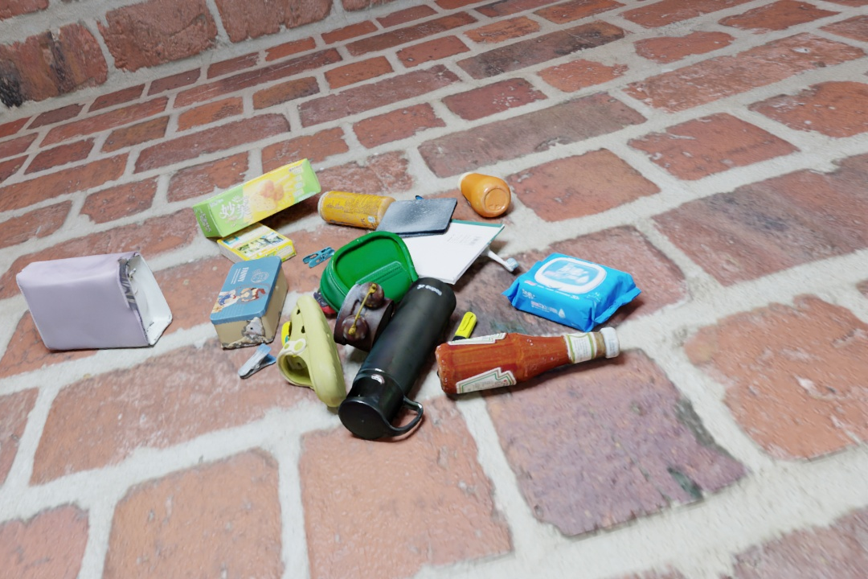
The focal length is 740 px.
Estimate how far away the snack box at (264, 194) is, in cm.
138.9
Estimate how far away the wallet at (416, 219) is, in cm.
118.8
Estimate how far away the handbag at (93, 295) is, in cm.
115.7
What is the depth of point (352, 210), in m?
1.272
